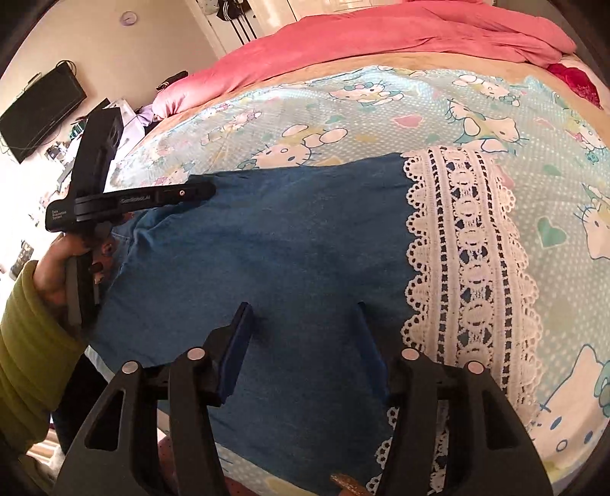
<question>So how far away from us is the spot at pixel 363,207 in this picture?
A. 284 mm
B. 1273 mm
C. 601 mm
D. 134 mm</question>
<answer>D.</answer>
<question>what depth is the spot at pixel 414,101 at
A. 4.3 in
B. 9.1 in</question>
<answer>B.</answer>
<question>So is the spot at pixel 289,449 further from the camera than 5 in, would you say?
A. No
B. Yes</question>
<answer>A.</answer>
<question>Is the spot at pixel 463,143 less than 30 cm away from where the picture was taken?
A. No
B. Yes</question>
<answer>B.</answer>
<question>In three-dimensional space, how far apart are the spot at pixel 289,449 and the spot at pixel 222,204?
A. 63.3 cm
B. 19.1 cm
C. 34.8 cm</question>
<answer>B.</answer>
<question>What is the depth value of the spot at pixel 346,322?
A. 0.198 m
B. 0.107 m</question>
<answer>B.</answer>
